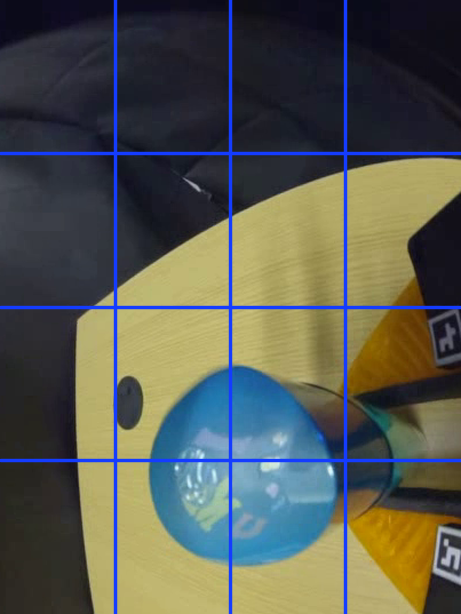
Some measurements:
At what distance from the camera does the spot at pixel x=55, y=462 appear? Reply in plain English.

Roughly 0.463 metres.

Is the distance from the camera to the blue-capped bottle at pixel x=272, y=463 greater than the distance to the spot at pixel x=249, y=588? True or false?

False.

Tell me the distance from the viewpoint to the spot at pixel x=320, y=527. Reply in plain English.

0.056 metres or so.

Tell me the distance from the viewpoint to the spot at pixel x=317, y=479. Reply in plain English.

Somewhere near 0.057 metres.

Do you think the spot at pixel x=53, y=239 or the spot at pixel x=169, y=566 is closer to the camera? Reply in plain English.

the spot at pixel x=169, y=566

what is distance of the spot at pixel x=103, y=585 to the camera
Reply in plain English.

That's 0.381 metres.

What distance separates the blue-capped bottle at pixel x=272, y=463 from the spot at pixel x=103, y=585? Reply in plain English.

Approximately 0.513 metres.

